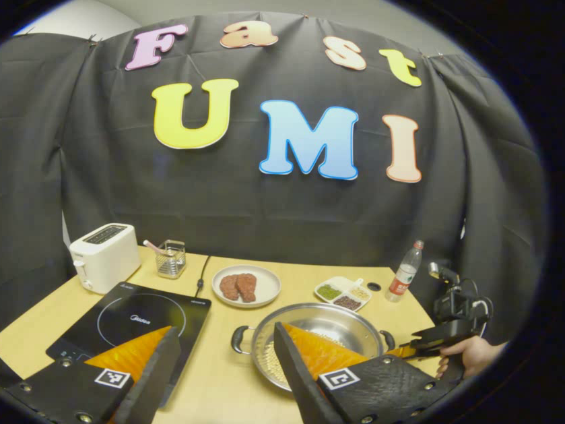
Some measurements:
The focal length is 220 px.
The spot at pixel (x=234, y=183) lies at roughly 77.9 centimeters from the camera.
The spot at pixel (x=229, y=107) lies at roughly 69.8 centimeters from the camera.
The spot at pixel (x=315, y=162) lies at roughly 78.7 centimeters from the camera.
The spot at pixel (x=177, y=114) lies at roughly 67.5 centimeters from the camera.
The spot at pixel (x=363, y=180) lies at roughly 82.3 centimeters from the camera.
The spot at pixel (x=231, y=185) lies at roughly 78.0 centimeters from the camera.
